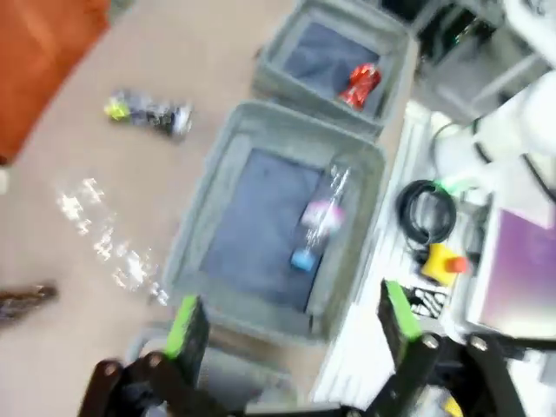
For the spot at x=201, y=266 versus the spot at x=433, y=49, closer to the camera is the spot at x=201, y=266.
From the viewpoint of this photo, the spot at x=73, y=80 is 446 millimeters away.
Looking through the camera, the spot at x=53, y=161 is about 413 millimeters away.
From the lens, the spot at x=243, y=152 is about 472 millimeters away.
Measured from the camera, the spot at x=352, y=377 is 569 millimeters away.
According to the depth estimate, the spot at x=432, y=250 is 632 millimeters from the camera.
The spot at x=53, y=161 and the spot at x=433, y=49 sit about 2033 millimeters from each other.
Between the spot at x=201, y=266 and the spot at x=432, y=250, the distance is 488 millimeters.
